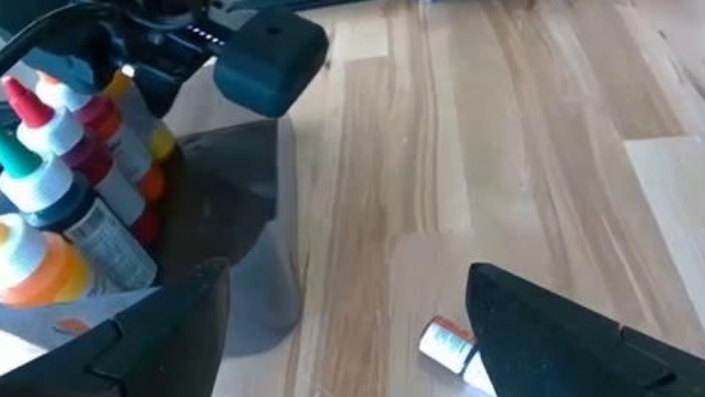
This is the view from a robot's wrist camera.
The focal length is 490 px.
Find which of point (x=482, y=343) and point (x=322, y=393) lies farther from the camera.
point (x=322, y=393)
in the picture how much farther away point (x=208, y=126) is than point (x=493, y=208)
8.7 centimeters
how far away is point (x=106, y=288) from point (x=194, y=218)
8.4 centimeters
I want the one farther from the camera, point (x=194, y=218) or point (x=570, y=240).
point (x=194, y=218)
